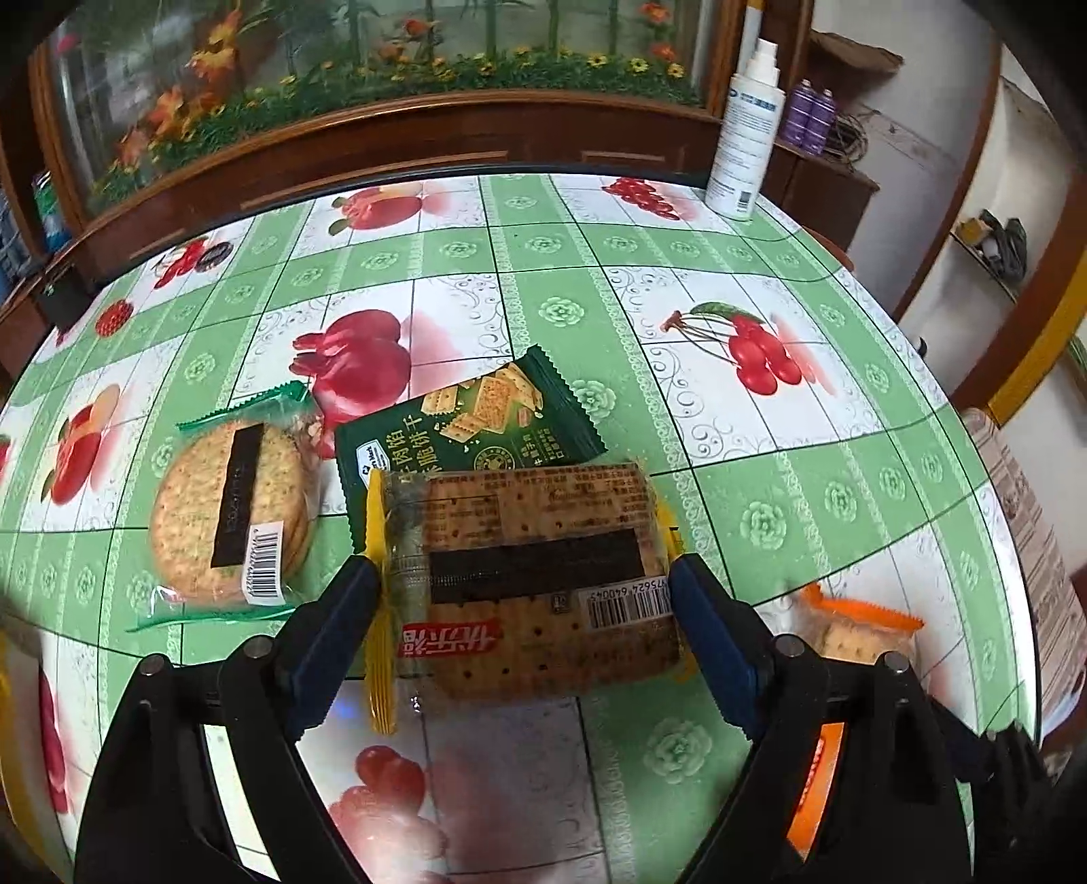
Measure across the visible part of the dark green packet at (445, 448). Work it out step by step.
Physical span ≈ 9.2 cm
Edges: (343, 489), (575, 397)
Span in pixels = sqrt((575 - 343)^2 + (489 - 397)^2) = 250 px
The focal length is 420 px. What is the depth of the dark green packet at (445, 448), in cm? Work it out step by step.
Distance from the camera = focal length * physical span / span in pixels = 420 * 9.2 / 250 = 15.5 cm
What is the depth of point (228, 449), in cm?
13.1
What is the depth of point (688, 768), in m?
0.09
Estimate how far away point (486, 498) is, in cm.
11.7
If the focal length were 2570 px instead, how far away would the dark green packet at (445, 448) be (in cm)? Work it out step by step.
Distance from the camera = focal length * physical span / span in pixels = 2570 * 9.2 / 250 = 94.6 cm
